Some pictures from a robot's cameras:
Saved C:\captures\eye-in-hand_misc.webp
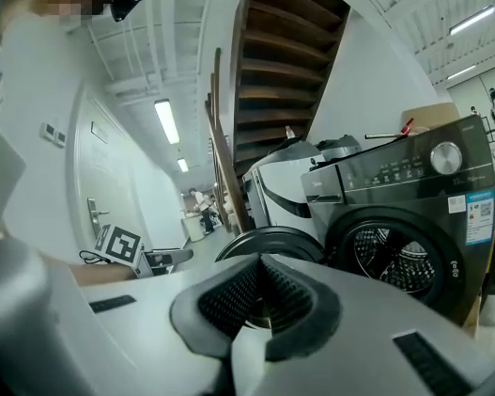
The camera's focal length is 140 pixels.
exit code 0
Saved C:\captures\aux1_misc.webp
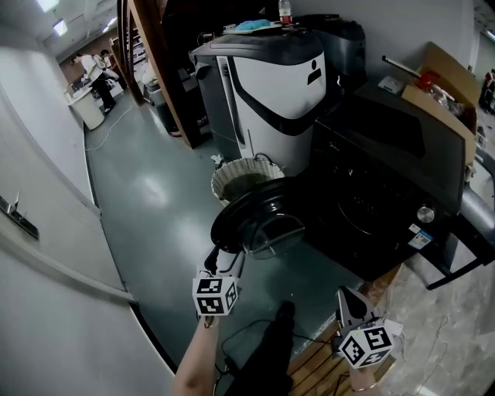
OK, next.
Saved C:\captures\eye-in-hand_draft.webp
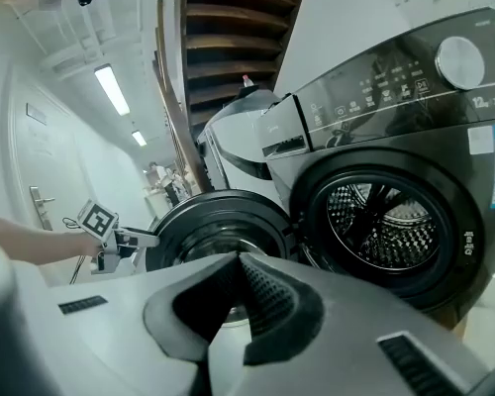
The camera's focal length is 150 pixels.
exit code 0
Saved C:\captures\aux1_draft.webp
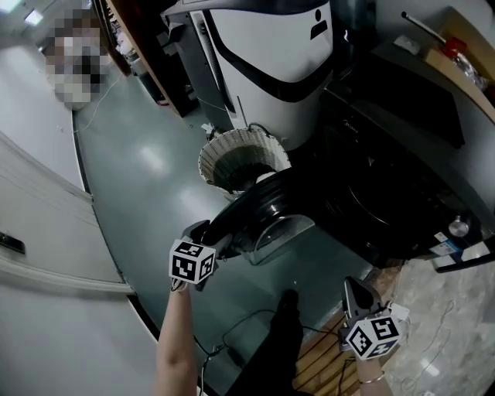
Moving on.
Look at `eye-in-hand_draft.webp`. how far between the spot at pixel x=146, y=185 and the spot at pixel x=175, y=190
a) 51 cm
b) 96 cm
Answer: b
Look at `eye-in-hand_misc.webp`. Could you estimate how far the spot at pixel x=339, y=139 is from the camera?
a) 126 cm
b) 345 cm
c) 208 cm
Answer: a
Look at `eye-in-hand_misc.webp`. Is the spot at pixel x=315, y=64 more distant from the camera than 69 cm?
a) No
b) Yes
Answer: b
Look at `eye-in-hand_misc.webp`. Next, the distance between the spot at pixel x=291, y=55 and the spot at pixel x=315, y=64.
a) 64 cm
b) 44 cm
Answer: b
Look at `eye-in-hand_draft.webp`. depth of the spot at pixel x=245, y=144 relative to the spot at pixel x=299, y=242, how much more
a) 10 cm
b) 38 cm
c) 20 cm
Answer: c
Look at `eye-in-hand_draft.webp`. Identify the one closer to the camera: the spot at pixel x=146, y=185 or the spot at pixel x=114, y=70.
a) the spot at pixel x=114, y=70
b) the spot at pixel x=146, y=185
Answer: a
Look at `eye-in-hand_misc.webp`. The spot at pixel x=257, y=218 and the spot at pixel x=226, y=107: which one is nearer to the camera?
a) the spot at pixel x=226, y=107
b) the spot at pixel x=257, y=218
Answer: b
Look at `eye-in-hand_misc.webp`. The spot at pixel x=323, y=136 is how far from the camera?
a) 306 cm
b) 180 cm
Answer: b
